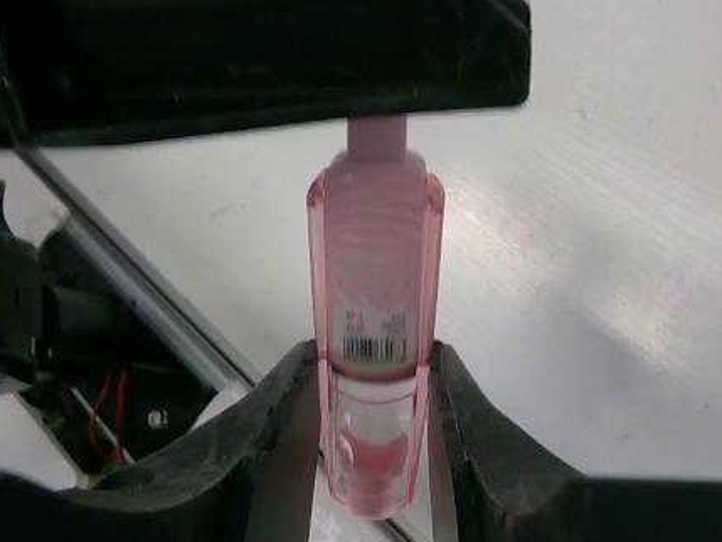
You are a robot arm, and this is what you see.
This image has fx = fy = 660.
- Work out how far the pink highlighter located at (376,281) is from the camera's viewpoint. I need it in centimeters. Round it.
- 13 centimeters
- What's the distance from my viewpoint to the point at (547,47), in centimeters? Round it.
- 38 centimeters
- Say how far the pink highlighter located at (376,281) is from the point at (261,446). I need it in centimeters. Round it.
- 5 centimeters
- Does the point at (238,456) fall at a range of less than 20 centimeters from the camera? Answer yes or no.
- Yes
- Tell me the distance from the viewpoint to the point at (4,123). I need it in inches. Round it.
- 4 inches
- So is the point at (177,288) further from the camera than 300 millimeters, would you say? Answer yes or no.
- Yes
